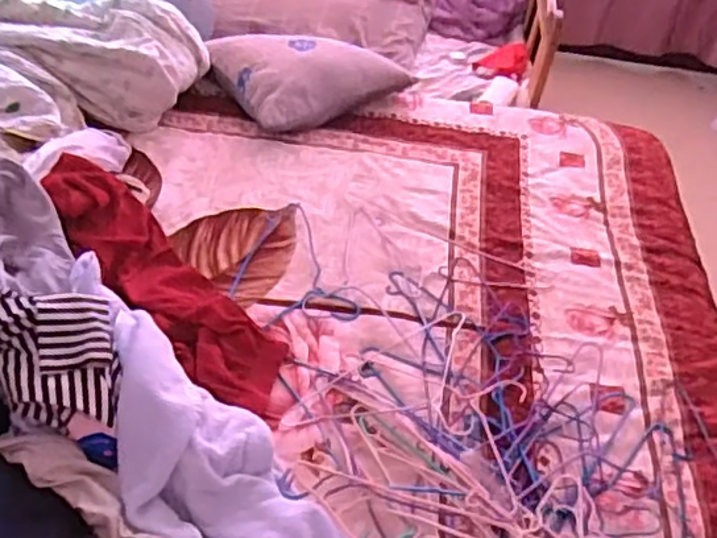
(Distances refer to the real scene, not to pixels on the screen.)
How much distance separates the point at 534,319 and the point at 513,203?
35.2 cm

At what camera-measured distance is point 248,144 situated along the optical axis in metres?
1.675

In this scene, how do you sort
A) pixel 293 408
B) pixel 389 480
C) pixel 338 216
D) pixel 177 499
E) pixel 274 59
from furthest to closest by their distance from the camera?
pixel 274 59, pixel 338 216, pixel 293 408, pixel 389 480, pixel 177 499

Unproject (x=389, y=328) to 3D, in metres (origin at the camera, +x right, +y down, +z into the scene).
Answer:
(0.054, 0.105, 1.305)

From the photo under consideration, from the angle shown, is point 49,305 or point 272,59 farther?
point 272,59

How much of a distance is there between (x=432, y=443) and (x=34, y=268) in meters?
0.684

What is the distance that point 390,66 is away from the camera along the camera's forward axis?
5.955 feet

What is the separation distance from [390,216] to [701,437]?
2.264 ft

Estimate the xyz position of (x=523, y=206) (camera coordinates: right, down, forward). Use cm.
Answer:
(36.0, -13.7, 163.2)

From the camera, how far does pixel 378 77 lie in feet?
5.815

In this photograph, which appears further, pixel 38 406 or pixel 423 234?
pixel 423 234

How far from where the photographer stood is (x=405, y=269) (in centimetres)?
141.0

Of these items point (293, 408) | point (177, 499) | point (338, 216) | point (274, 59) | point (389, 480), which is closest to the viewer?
point (177, 499)

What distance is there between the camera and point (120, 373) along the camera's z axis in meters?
1.007

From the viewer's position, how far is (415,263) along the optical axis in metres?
1.426

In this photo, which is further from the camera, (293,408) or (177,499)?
(293,408)

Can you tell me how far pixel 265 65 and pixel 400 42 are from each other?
480 mm

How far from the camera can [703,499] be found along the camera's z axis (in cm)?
113.8

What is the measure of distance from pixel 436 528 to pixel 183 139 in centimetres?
101.7

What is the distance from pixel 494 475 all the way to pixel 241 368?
42.3 centimetres

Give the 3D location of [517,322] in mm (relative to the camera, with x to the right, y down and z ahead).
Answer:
(283, 95, 1336)

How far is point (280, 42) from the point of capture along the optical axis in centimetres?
181.7

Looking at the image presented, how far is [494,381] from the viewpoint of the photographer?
1237 mm
